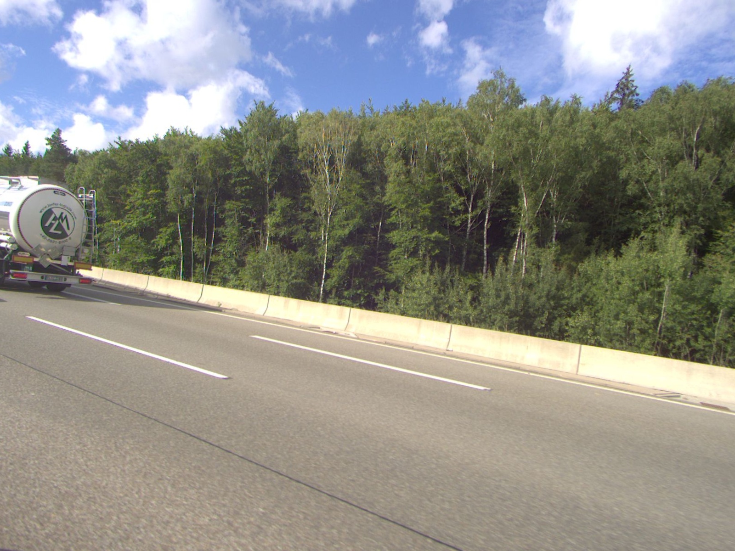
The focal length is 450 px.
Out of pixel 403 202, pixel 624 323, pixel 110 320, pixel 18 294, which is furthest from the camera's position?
pixel 403 202

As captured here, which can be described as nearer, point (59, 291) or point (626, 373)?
point (626, 373)

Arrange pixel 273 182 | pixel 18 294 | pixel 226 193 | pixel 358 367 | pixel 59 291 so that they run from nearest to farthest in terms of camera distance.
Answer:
pixel 358 367, pixel 18 294, pixel 59 291, pixel 273 182, pixel 226 193

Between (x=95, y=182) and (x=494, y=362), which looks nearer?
(x=494, y=362)

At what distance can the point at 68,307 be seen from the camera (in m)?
11.9

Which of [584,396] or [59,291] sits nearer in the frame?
[584,396]

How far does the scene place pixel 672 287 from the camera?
25125mm

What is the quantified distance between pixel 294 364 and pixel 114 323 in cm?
490

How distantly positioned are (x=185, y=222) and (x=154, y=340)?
46277mm

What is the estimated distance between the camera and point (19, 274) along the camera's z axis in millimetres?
13661

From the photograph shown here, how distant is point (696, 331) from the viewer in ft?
80.4

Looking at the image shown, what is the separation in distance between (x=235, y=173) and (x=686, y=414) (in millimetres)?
40897

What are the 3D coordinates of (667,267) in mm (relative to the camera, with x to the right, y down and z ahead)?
(15199, -400, 23713)

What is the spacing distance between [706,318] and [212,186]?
1770 inches

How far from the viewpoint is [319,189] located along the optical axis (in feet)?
120

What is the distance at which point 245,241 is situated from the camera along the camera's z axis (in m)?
46.3

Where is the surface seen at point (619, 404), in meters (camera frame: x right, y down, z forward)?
(4.86, 2.40, 8.89)

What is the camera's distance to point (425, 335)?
1408 centimetres

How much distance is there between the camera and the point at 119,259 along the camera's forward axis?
53.1 m

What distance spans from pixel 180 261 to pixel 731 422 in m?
51.8

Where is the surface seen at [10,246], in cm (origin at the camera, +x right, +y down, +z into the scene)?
(-1090, -85, 1341)

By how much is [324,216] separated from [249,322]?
27311 millimetres

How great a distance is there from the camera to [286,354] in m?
9.40
